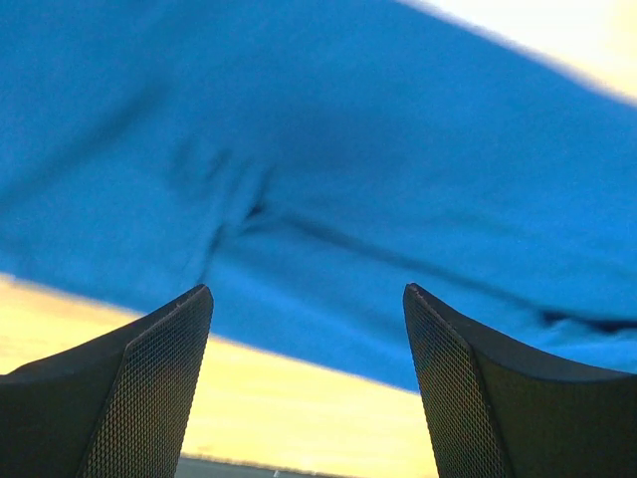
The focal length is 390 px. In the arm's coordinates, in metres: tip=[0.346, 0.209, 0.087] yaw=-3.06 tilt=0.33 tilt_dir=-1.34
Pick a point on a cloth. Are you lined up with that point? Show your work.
Cloth: at (328, 178)
Spot straight below the gripper: (315, 213)
Error right in the image ≈ 0.008 m
Error up in the image ≈ 0.019 m
Image right, in the arm's axes = (cos(yaw), sin(yaw)) = (cos(-3.06), sin(-3.06)) = (-0.997, -0.082)
Image up, in the arm's axes = (-sin(yaw), cos(yaw)) = (0.082, -0.997)
Move = error right * image right + error up * image up = 0.008 * (-0.997, -0.082) + 0.019 * (0.082, -0.997) = (-0.006, -0.020) m
Target = tip + move = (0.346, 0.209) + (-0.006, -0.020) = (0.340, 0.189) m
Length of the move = sqrt((-0.006)^2 + (-0.020)^2) = 0.021 m
Lined up (within 0.02 m)? 0.021 >= 0.02, so no
